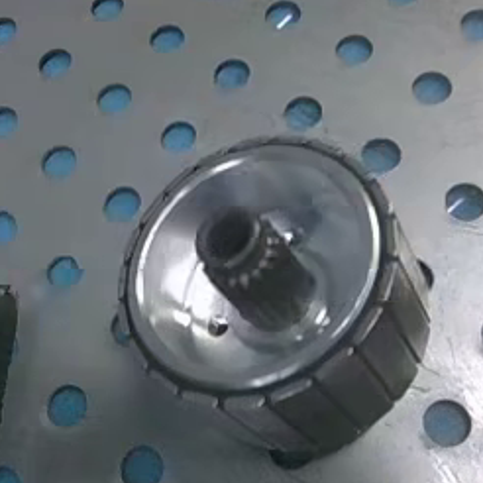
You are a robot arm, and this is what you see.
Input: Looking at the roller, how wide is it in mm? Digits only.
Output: 33
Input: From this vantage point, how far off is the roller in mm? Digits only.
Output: 84
